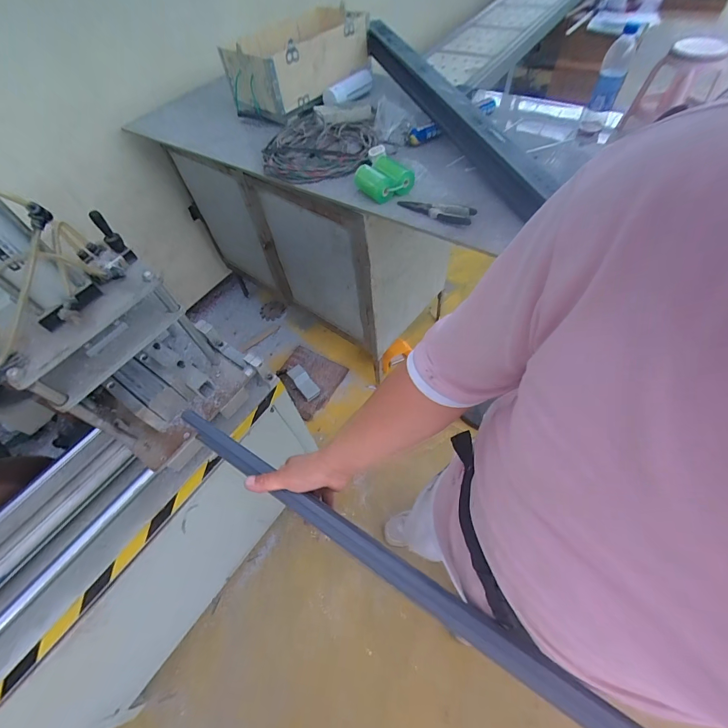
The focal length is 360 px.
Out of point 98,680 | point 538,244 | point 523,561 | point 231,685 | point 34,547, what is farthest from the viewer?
point 231,685

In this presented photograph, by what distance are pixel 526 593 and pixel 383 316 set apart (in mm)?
1122

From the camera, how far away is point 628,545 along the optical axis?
0.229 metres

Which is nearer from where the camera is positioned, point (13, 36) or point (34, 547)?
point (34, 547)

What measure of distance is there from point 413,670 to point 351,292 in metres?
1.240

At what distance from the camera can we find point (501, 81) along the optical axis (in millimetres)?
1729

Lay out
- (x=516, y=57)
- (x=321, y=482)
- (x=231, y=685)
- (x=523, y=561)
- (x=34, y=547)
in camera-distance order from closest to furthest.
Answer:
(x=523, y=561) → (x=321, y=482) → (x=34, y=547) → (x=231, y=685) → (x=516, y=57)

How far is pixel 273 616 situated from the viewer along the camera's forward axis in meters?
1.213

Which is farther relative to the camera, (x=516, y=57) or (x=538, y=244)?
(x=516, y=57)

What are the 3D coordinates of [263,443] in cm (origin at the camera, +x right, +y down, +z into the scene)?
(-37.2, 29.5, 132.9)

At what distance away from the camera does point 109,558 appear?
730 mm

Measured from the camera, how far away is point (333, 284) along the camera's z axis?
1.303m

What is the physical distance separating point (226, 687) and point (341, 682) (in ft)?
1.184

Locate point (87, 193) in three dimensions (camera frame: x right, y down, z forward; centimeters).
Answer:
(-123.1, -76.1, 160.6)

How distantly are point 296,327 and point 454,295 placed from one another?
35.55 inches

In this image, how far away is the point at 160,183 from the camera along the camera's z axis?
5.314ft

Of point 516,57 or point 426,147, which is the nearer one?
point 426,147

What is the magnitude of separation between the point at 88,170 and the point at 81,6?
0.570 metres

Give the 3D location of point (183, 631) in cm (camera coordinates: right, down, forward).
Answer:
(-59.0, 87.2, 117.7)

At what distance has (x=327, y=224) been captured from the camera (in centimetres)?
106.8

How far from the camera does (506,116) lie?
3.521ft

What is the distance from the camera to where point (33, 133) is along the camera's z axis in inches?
53.75

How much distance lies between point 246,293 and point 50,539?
1.550 meters
